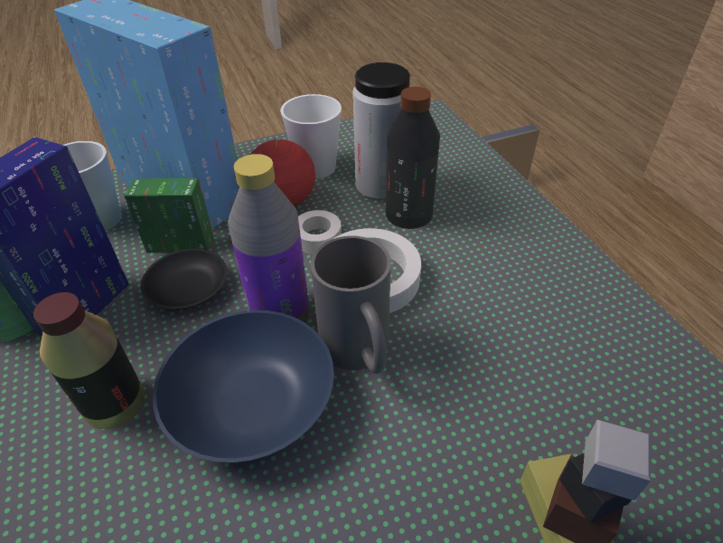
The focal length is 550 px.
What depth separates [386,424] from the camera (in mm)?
454

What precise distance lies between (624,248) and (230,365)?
1586 millimetres

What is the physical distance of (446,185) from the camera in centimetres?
69.1

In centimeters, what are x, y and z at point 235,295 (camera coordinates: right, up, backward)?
(-13.0, -2.5, -56.2)

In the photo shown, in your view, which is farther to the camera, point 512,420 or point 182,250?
point 182,250

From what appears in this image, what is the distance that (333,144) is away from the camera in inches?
26.71

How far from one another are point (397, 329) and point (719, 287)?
4.924ft

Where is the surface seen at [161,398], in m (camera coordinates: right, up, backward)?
(-0.160, -0.101, -0.436)

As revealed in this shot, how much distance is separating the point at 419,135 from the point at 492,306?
0.188 metres

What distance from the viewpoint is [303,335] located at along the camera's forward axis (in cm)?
48.4

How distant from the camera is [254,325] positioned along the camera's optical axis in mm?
497

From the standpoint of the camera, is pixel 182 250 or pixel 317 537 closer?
pixel 317 537

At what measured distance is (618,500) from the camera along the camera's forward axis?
1.044 feet

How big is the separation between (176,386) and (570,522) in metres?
0.314

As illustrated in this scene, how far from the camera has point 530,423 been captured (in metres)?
0.453

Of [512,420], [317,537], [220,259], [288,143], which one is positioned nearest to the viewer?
[317,537]

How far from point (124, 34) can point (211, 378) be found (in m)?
0.327

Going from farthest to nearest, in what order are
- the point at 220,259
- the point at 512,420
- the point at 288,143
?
1. the point at 288,143
2. the point at 220,259
3. the point at 512,420

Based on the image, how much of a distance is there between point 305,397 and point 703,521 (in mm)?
312

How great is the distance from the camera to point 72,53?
58.8 cm

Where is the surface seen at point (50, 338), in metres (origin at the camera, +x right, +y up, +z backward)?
(-0.222, -0.047, -0.389)

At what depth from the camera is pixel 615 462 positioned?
29.5 cm

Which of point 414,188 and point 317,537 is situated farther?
point 414,188
